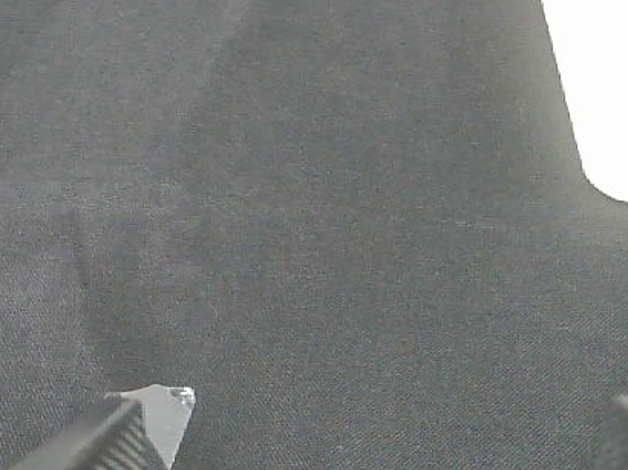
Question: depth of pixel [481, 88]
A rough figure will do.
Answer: Approx. 21 inches

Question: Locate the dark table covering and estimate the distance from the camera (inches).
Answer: [340, 190], 19 inches

